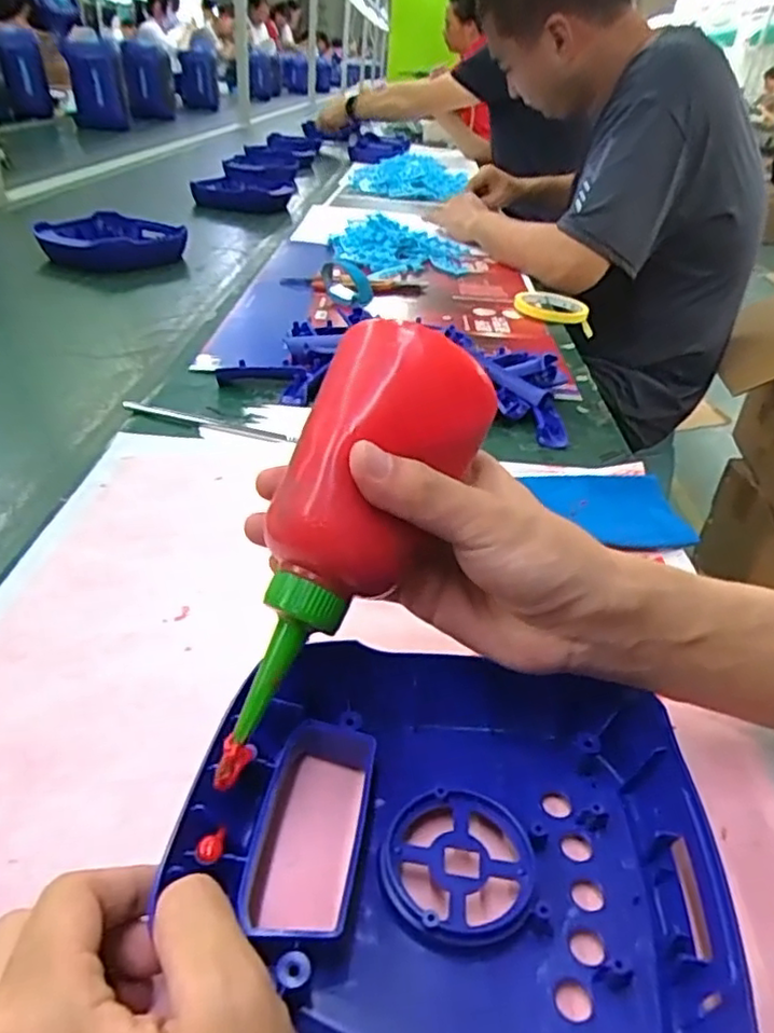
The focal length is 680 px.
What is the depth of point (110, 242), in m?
0.969
